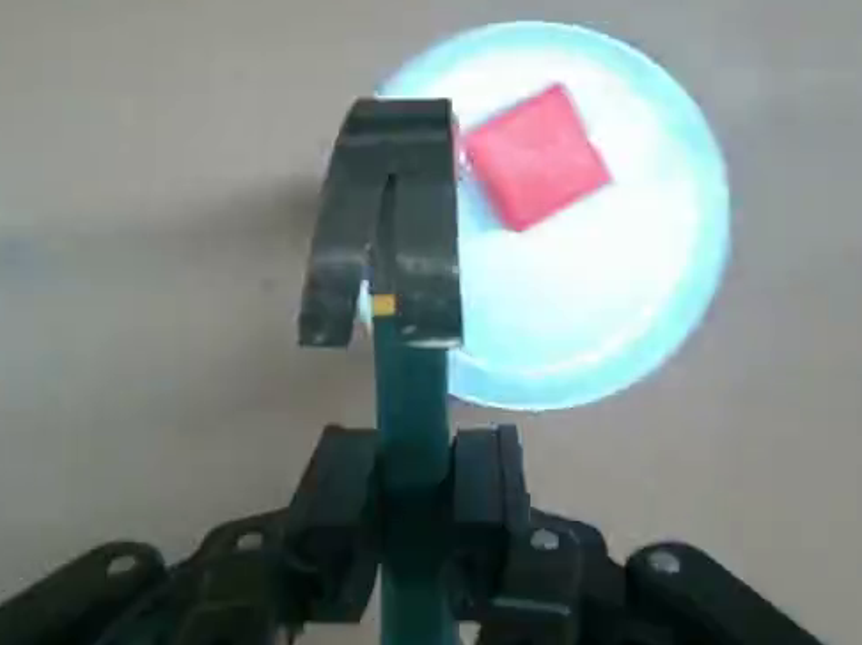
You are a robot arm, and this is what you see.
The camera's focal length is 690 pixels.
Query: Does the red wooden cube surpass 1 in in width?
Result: Yes.
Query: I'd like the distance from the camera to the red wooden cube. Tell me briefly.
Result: 11.3 in, roughly.
